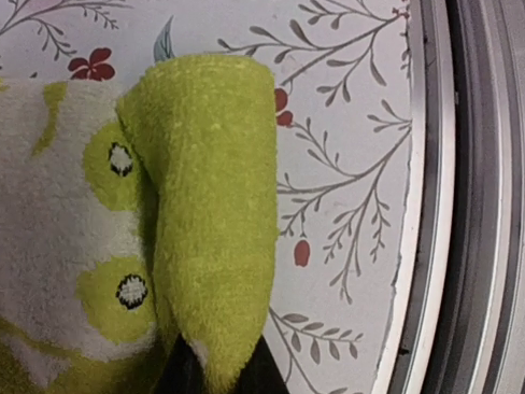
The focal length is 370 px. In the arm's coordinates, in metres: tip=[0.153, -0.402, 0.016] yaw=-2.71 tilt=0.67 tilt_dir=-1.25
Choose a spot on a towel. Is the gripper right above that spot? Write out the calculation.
Towel: pixel (70, 225)
Where the gripper would land: (220, 347)
Gap right in the image ≈ -0.044 m
Gap up in the image ≈ 0.033 m
Image right, in the arm's axes = (cos(yaw), sin(yaw)) = (cos(-2.71), sin(-2.71)) = (-0.908, -0.418)
Image up, in the arm's axes = (-sin(yaw), cos(yaw)) = (0.418, -0.908)
Move = gap right · image right + gap up · image up = -0.044 · (-0.908, -0.418) + 0.033 · (0.418, -0.908) = (0.054, -0.012) m
Goal = tip + move = (0.153, -0.402) + (0.054, -0.012) = (0.207, -0.414) m
Distance to move = √(0.054² + (-0.012)²) = 0.055 m
Lined up (within 0.02 m)? 0.055 ≥ 0.02, so no
